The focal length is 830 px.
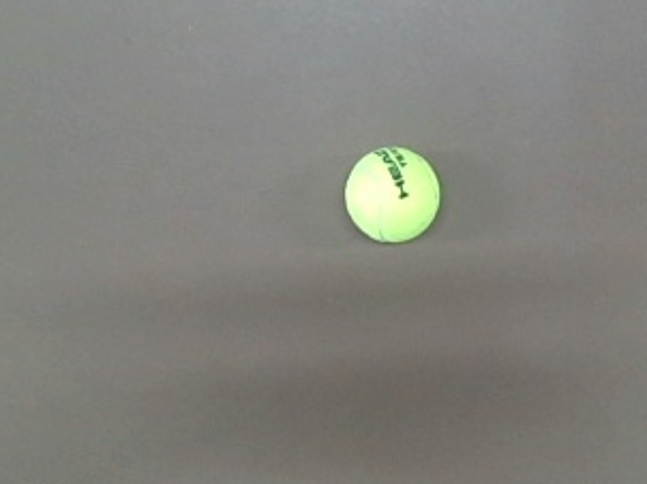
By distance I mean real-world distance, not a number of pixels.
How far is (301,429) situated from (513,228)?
0.23m

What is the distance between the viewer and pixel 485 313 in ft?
2.05

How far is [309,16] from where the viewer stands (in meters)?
0.59

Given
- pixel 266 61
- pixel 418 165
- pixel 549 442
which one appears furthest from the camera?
pixel 549 442

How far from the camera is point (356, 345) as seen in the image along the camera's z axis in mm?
636

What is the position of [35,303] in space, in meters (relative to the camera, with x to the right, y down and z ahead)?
(-0.217, 0.045, 0.647)

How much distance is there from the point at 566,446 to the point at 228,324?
0.908 ft

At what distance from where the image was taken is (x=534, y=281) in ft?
2.02

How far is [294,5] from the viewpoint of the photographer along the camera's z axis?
0.59 meters

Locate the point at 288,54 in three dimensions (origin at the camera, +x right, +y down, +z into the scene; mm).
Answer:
(-25, -136, 599)

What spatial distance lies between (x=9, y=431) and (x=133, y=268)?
0.543 ft

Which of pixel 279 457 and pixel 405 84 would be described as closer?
pixel 405 84

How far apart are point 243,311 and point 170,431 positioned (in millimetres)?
112

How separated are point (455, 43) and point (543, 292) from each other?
0.643ft

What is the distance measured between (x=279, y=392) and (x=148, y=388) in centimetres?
10.0

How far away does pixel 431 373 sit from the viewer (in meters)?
0.64

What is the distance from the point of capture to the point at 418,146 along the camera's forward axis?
0.60 metres

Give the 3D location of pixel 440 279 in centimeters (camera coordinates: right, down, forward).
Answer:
(8.8, 2.8, 62.2)

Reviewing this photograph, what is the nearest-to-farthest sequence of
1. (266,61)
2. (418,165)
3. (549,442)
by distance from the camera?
(418,165) < (266,61) < (549,442)

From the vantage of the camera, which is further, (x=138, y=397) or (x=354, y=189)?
(x=138, y=397)

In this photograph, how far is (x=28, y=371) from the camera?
0.66 metres

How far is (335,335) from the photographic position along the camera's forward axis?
2.086ft

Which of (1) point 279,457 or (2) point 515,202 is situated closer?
(2) point 515,202
